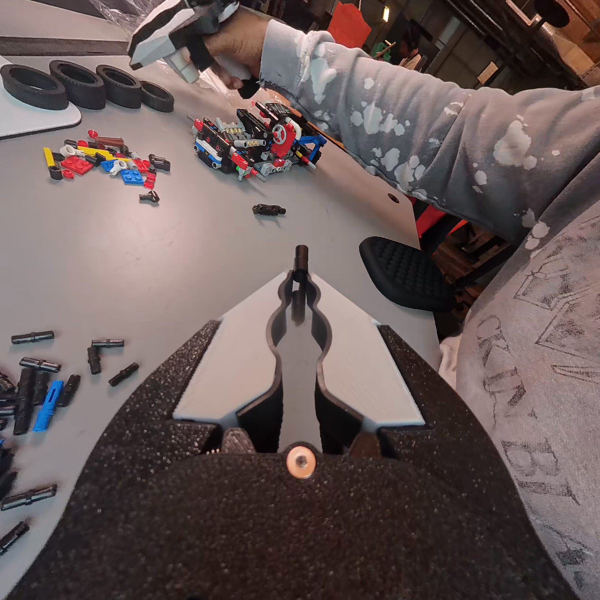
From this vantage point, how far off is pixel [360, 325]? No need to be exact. roughly 9 centimeters
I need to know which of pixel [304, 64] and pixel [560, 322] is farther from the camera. pixel [304, 64]
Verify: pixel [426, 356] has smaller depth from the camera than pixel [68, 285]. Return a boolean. false
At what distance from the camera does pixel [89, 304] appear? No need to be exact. roughly 16 centimeters
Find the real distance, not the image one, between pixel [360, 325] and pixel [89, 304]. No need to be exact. roughly 18 centimeters
